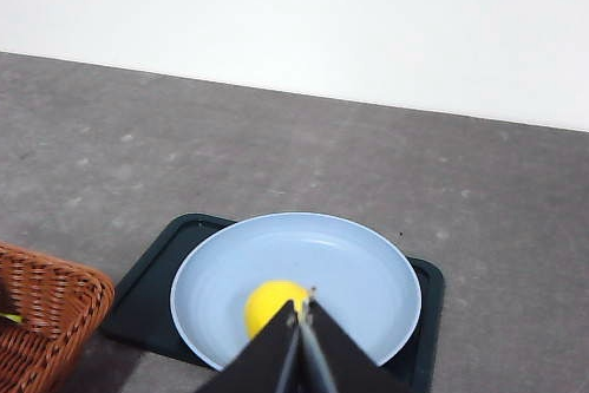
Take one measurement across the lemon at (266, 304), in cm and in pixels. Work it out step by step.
Physical size ≈ 4.7 cm
Endpoints: (243, 319), (299, 285)
Apparent size = √((299 - 243)² + (319 - 285)²) = 66 px
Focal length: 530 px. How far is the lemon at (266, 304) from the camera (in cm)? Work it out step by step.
Distance from the camera = focal length × physical size / apparent size = 530 × 4.7 / 66 = 37.7 cm
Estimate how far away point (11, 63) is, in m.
0.893
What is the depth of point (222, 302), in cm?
44.4
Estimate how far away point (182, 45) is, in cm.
82.1
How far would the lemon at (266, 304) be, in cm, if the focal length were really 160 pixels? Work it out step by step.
Distance from the camera = focal length × physical size / apparent size = 160 × 4.7 / 66 = 11.4 cm
